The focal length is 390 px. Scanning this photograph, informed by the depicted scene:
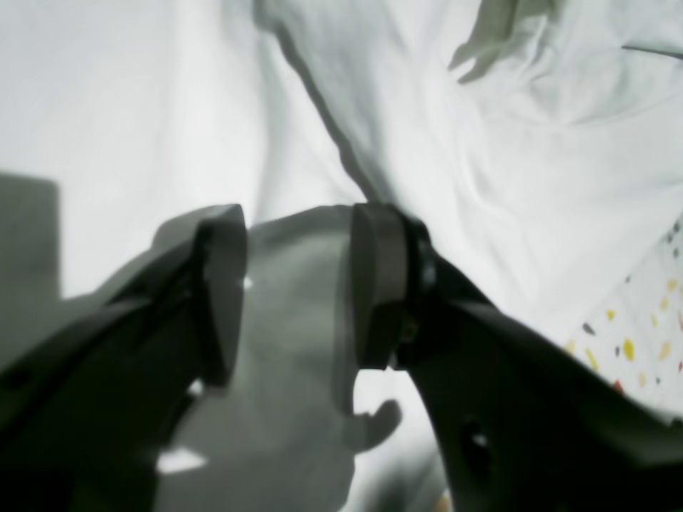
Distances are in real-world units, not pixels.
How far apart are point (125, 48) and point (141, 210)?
4.4 centimetres

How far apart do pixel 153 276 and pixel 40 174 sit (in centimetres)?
4.3

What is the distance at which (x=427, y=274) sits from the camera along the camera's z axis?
0.283 ft

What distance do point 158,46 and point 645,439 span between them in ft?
0.433

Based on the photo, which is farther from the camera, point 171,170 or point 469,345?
point 171,170

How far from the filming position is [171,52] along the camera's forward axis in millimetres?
106

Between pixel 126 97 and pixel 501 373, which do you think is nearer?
pixel 501 373

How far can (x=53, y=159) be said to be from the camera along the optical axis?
0.300 ft

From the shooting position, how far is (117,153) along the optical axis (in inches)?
3.89

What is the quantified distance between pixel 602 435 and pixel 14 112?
132mm

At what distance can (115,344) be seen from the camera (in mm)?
63

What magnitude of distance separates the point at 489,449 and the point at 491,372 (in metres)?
0.014

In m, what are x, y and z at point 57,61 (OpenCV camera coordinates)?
(-0.073, -0.050, 0.093)

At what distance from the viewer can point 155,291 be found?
0.077 metres

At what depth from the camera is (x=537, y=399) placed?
0.059m

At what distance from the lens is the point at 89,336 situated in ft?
0.199

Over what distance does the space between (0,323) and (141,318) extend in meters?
0.045

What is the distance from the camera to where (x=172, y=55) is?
0.106 m

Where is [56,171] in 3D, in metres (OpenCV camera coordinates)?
(-0.072, -0.021, 0.092)

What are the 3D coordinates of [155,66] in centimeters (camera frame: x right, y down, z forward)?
(-5.2, -5.3, 10.4)
